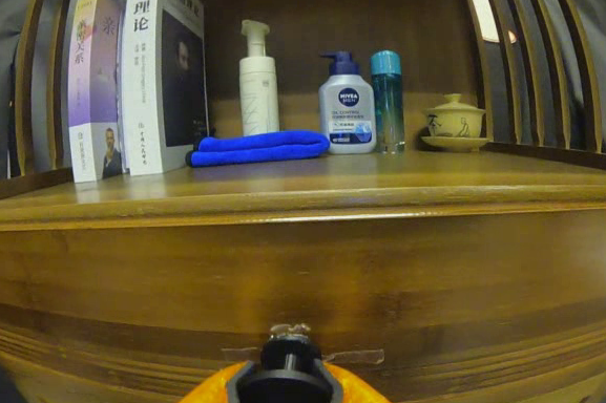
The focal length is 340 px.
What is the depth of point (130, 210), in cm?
15.1
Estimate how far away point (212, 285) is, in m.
0.153
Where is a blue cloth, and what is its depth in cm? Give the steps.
Location: (287, 145)
Edges: (191, 153), (329, 142)
Size in pixels = sqrt((329 - 191)**2 + (153 - 142)**2) = 138 px
True size ~ 13.3 cm
Distance = focal length * true size / size in pixels = 340 * 13.3 / 138 = 32.8 cm
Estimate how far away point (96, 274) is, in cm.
16.0
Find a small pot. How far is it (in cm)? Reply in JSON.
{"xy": [455, 119], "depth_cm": 36.6}
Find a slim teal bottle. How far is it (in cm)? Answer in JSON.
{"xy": [384, 63], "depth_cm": 34.4}
